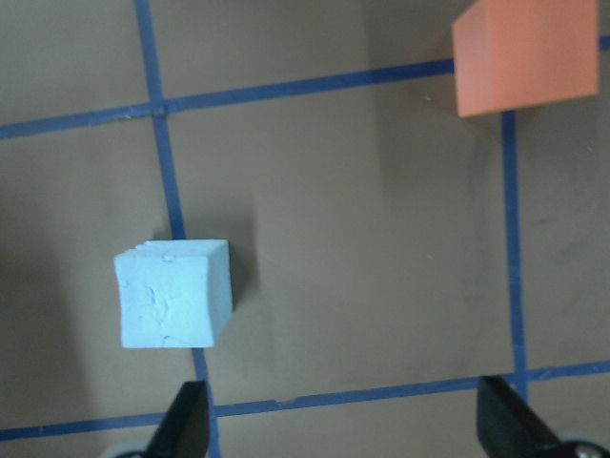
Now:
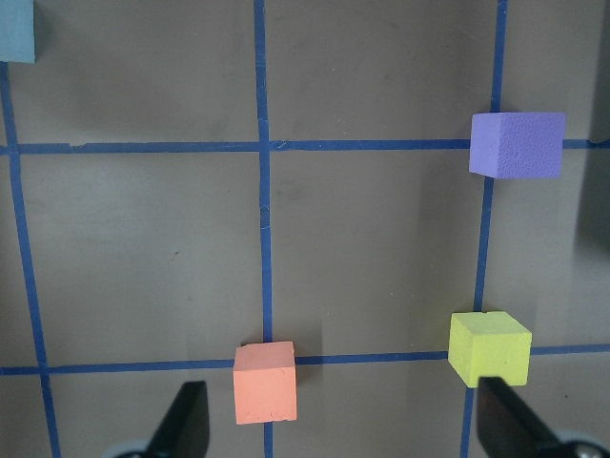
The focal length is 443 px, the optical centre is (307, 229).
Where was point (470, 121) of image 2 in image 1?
out of view
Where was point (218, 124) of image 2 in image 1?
[461, 358]
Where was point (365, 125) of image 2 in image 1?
out of view
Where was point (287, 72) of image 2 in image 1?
[549, 287]
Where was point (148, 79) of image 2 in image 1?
[370, 316]
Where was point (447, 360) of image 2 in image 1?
out of view
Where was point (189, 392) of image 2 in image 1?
on the gripper
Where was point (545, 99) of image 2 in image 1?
out of view
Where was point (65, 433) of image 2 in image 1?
out of view
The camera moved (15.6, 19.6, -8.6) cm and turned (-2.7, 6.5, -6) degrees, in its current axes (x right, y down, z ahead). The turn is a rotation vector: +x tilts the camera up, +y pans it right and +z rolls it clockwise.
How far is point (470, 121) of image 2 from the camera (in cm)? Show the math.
Match in image 1: out of view, so can't triangulate
Depth by eye ≈ 45.4 cm
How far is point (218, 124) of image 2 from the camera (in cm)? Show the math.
Match in image 1: (461, 358)
Lens distortion: small
With the camera's turn undone = (461, 358) rotated by (2.7, -6.5, 6) degrees = (393, 344)
Shift in y = 344 - 124 = 220 px
Pixels from centre = 344 - 229 = 115 px
Depth = (focal length × move down - pixels from centre × move ahead) / shift = (443 × 19.6 - 115 × (-8.6)) / 220 = (8682.8 - (-989)) / 220 = 9671.8 / 220 = 44.0 cm
